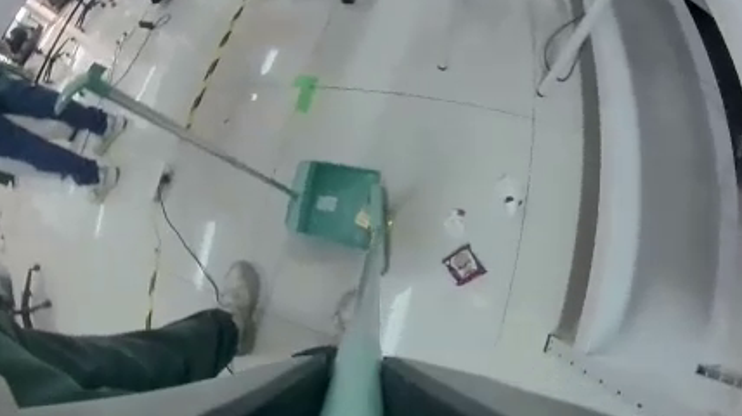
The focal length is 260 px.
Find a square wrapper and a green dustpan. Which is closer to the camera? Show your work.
Square wrapper: pixel (462, 262), depth ~ 70.3 cm
Green dustpan: pixel (333, 203), depth ~ 81.4 cm
Depths: 70.3 < 81.4
Closer to the camera: square wrapper
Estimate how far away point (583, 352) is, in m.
0.464
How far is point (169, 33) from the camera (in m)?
1.176
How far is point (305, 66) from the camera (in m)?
0.908
